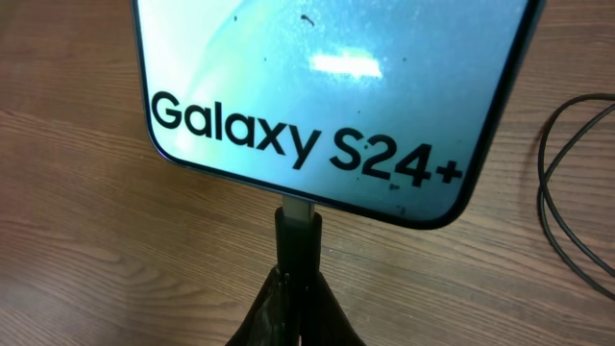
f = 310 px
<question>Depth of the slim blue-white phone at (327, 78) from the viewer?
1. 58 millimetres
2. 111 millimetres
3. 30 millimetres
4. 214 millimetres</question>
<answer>1</answer>
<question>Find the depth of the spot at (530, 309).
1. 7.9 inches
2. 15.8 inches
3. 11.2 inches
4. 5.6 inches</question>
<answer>3</answer>
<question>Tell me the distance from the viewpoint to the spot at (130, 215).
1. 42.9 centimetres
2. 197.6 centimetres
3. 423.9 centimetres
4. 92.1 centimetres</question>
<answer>1</answer>
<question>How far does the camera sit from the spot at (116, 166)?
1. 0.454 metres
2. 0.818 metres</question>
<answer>1</answer>
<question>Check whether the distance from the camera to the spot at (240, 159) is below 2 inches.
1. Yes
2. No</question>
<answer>2</answer>
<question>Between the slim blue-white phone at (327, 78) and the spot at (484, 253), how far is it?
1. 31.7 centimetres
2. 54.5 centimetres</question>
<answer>1</answer>
